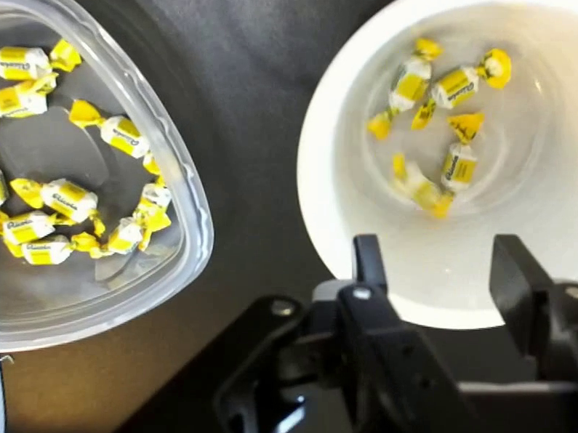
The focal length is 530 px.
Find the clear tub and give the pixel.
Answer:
(195, 239)

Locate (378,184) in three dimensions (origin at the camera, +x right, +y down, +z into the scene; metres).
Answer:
(0.051, -0.018, 0.298)

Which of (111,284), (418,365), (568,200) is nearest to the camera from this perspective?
(418,365)

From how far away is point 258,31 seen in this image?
0.281 m

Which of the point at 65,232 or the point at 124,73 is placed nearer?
the point at 124,73

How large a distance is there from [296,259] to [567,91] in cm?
18.1

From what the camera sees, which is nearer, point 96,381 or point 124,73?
point 124,73

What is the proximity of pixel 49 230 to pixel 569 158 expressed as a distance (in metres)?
0.295

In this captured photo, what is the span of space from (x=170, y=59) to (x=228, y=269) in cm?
13.1

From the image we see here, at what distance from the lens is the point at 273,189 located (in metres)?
0.319

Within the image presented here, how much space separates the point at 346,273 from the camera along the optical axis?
0.829 ft

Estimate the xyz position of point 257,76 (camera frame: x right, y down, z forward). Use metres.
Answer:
(-0.017, -0.075, 0.291)

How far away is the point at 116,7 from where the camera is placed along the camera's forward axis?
0.282 metres

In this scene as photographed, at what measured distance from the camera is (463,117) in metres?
0.277

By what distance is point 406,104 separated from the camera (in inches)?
10.60

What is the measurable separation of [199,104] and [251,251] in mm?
95

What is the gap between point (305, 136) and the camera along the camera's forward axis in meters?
0.223

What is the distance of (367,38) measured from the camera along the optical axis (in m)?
0.208
